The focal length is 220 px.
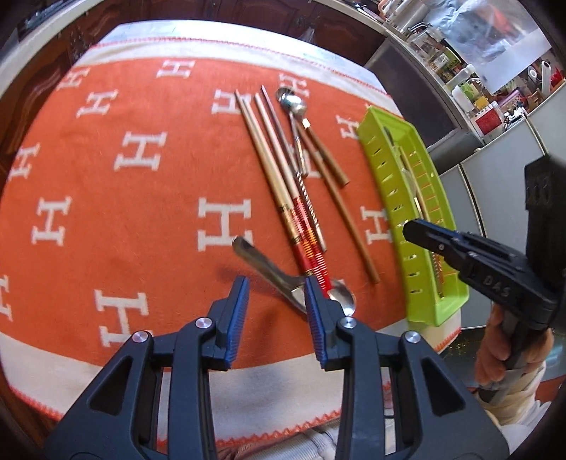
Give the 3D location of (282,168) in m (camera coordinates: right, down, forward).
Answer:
(0.006, -0.055, 0.216)

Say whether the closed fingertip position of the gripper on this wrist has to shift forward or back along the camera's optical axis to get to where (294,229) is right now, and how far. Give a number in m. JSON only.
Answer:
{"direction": "forward", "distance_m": 0.060}

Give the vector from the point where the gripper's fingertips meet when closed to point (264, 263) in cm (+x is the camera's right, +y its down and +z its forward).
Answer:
(-0.9, -0.7, 2.1)

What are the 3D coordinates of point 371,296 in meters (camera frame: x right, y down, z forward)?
(0.100, 0.077, 0.207)

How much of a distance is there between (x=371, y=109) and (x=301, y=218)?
20.3 cm

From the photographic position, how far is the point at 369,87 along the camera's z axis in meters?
0.399

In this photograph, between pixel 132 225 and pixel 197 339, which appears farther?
pixel 132 225

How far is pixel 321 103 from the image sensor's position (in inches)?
11.50

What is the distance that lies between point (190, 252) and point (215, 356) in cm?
11.1

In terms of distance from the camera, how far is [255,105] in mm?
241

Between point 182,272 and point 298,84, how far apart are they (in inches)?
12.15

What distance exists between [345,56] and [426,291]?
116.6 cm

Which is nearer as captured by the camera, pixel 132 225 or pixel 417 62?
pixel 132 225

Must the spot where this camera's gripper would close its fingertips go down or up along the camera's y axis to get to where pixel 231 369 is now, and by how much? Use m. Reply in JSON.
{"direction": "down", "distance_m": 0.079}

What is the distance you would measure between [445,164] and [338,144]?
0.707m

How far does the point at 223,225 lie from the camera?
17.8cm

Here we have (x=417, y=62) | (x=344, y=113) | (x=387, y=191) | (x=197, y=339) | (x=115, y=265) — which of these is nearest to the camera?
(x=197, y=339)

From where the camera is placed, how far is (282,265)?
184 millimetres

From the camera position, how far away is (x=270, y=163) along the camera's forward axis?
0.679 ft

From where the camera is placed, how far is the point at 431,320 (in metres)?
0.176

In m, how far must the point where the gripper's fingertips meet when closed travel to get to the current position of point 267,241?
0.061

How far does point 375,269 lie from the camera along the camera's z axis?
21.3 centimetres

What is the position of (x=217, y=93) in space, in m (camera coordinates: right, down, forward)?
(-0.073, -0.159, 0.226)

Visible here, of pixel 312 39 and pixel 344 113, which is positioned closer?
pixel 344 113

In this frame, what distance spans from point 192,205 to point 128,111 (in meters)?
0.143

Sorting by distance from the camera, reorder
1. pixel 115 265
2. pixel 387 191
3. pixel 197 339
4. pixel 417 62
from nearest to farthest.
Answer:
pixel 197 339 → pixel 115 265 → pixel 387 191 → pixel 417 62

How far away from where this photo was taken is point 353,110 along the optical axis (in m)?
0.320
